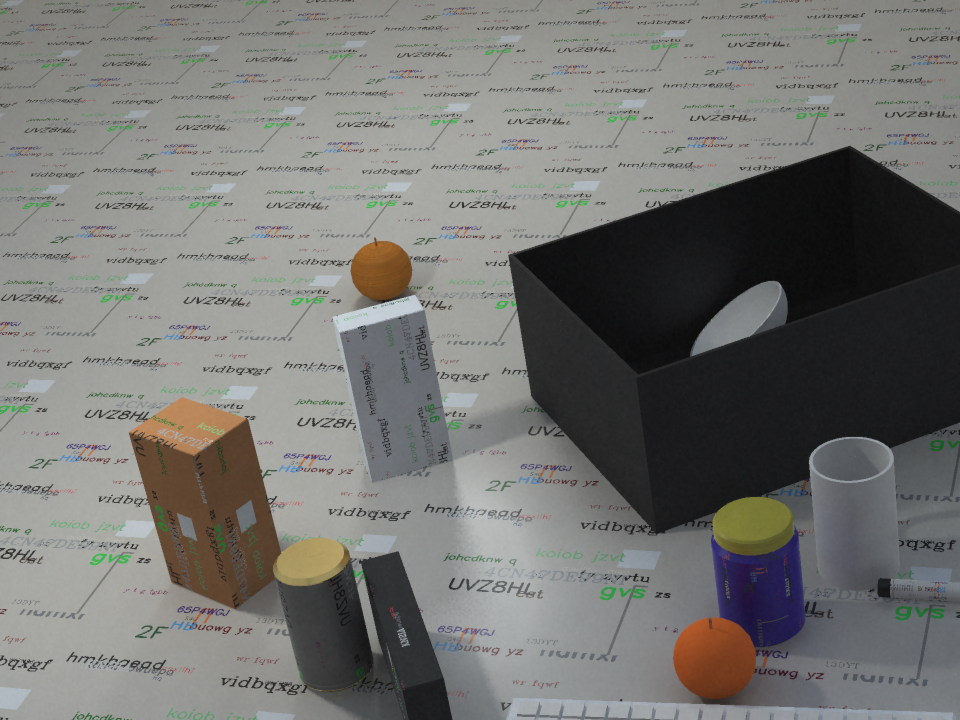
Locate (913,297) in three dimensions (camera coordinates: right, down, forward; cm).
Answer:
(40.3, -5.8, 180.0)

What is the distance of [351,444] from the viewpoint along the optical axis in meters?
2.026

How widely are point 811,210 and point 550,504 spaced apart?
1.531ft

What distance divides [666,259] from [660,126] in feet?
2.025

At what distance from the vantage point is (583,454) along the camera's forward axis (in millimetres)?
1941

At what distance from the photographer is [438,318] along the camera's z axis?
2239 mm

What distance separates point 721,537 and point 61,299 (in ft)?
3.715

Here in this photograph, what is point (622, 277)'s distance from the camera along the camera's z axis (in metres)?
2.029

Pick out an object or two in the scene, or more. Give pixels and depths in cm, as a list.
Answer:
- mug (855, 512): 164.4 cm
- jar (759, 569): 159.1 cm

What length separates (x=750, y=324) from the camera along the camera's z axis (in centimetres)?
206.5

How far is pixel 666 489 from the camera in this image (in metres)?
1.786

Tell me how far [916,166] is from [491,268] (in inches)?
21.44

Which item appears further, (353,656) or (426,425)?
(426,425)

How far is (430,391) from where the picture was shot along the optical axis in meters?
1.926

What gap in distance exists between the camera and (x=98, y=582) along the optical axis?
1.876m

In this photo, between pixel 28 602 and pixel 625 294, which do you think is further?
pixel 625 294

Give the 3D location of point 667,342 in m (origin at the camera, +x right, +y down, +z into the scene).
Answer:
(0.202, -0.019, 2.086)

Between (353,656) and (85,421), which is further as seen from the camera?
(85,421)
